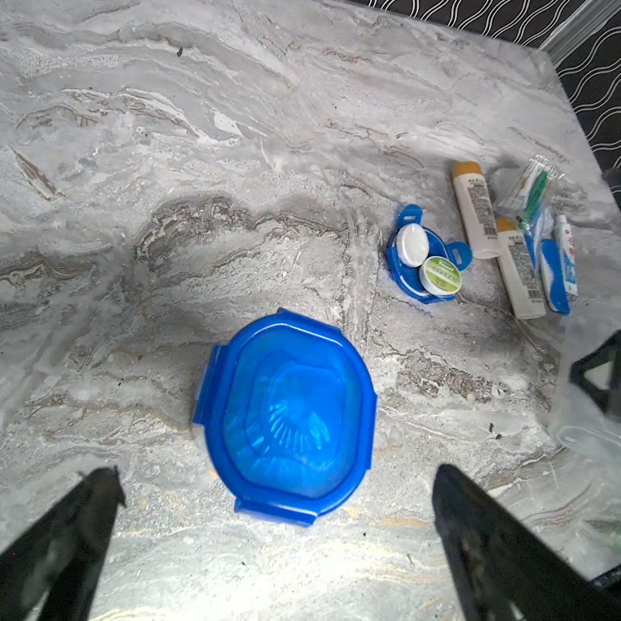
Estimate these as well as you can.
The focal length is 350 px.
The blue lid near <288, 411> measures 8.5 cm across.
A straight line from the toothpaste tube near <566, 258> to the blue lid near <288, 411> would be 51.5 cm long.
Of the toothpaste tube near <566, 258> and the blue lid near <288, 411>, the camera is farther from the toothpaste tube.
